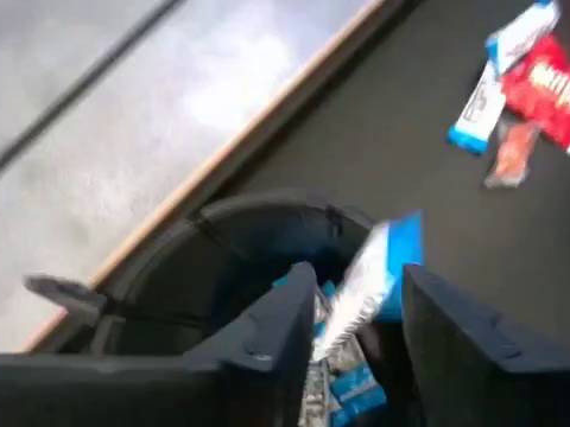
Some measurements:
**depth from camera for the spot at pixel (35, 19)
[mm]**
1748 millimetres

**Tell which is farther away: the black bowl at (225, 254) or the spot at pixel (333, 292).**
the spot at pixel (333, 292)

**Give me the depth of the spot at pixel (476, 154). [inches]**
12.5 inches

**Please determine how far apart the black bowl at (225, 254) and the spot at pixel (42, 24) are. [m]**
1.993 metres

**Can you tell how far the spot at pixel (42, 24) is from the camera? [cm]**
172.9 centimetres

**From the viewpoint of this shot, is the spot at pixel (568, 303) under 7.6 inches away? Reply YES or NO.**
NO

